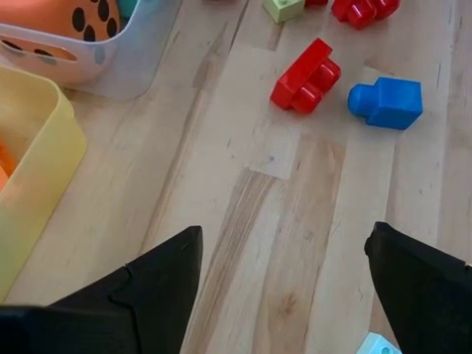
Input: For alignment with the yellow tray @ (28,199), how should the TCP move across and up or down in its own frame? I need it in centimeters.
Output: Move 16.7 cm left and 3.2 cm down.
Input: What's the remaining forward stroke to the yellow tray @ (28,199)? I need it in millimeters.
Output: Still 105 mm.
